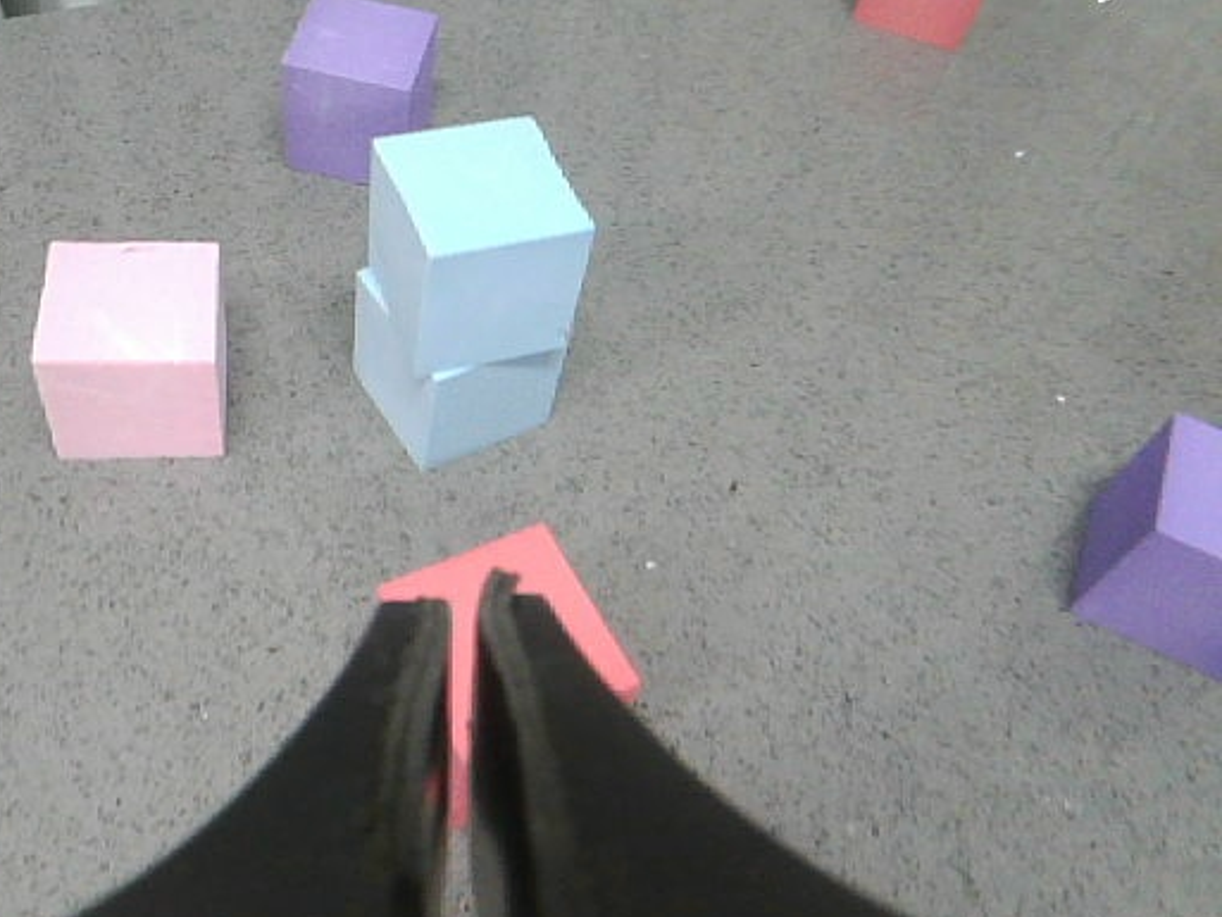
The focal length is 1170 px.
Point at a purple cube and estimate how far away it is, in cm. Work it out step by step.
Position in the image: (356, 72)
Edges: (338, 178), (373, 3)
Size in pixels = √((373 - 338)² + (178 - 3)²) = 178 px
Real size ≈ 8.2 cm
Depth = focal length · real size / size in pixels = 1170 · 8.2 / 178 = 53.9 cm
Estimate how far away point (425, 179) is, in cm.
38.7
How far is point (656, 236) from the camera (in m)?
0.56
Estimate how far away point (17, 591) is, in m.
0.41
